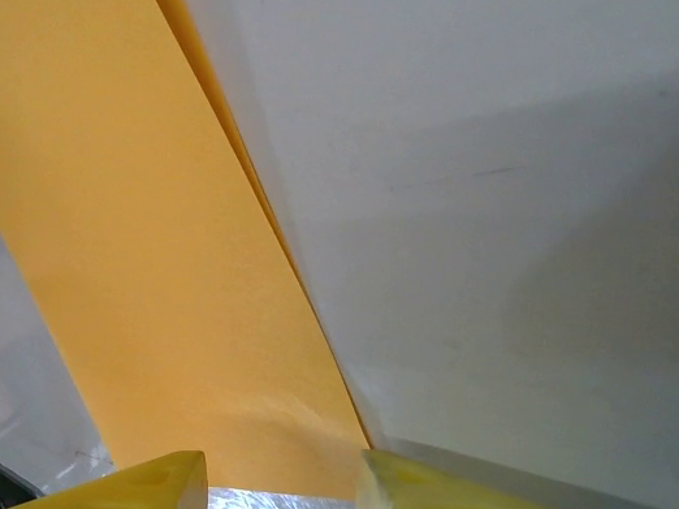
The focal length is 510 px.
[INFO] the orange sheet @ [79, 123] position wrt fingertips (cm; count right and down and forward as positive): (-4.3, -5.6, +4.3)
